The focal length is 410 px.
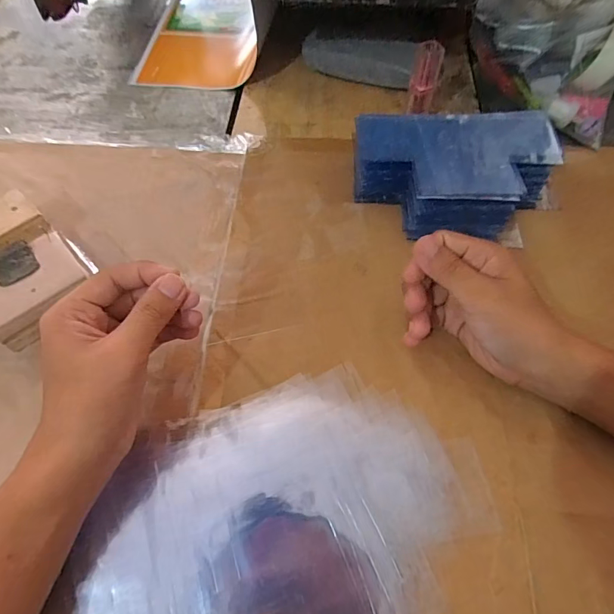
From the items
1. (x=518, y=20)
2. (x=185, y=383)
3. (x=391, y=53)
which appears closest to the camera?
(x=185, y=383)

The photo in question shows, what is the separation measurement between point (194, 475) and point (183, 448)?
2.1 cm

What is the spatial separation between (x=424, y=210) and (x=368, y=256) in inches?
2.47

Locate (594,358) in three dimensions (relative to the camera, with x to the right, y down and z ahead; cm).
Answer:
(18.2, 3.3, 26.0)

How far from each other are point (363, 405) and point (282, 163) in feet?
0.894

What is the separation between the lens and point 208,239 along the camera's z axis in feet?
1.259

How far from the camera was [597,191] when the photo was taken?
40.9cm

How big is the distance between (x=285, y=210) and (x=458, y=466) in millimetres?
269

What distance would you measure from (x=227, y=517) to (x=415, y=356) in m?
0.179

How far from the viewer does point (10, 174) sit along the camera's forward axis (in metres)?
0.436

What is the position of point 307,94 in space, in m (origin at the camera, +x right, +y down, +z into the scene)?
(0.001, -0.260, 0.502)

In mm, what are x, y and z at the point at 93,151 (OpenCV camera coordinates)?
(-236, -171, 453)

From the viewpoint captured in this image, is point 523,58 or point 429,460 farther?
point 523,58

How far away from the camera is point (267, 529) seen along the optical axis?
0.263 metres

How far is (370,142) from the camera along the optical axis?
37.5cm

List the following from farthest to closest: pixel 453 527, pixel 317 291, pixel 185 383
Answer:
pixel 317 291, pixel 185 383, pixel 453 527

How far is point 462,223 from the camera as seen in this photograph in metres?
0.367

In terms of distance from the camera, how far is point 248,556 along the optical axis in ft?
0.841

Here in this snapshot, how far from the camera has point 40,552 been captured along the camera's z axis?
0.721ft

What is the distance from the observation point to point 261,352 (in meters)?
0.329

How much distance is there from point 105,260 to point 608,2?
53.1 centimetres

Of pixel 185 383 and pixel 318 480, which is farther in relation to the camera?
pixel 185 383

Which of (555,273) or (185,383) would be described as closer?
(185,383)
